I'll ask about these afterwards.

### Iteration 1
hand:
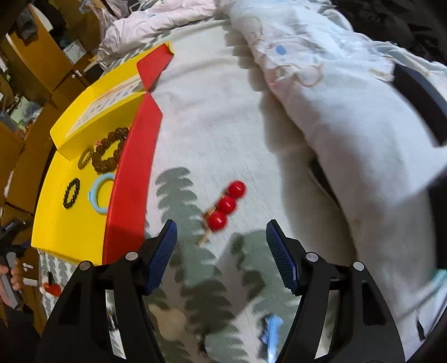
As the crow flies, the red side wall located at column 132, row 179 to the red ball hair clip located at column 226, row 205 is 10.6 centimeters.
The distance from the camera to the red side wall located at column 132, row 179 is 17.1 centimeters.
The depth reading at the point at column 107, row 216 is 13.0 centimeters.
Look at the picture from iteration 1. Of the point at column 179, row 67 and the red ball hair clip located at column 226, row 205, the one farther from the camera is the point at column 179, row 67.

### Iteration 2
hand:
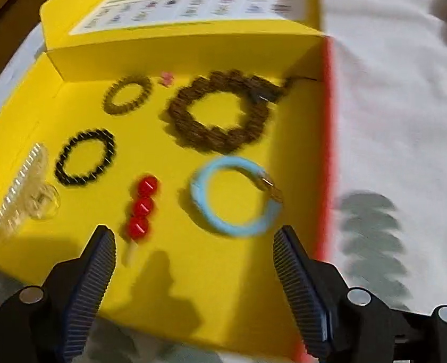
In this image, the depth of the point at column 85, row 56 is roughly 33.5 centimeters.
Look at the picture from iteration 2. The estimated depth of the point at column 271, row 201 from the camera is 23.2 centimeters.
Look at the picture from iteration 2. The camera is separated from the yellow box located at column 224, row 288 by 21.4 centimeters.
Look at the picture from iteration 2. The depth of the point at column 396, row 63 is 29.0 centimeters.
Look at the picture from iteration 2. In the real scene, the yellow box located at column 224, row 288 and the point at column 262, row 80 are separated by 18.3 centimeters, point to point.
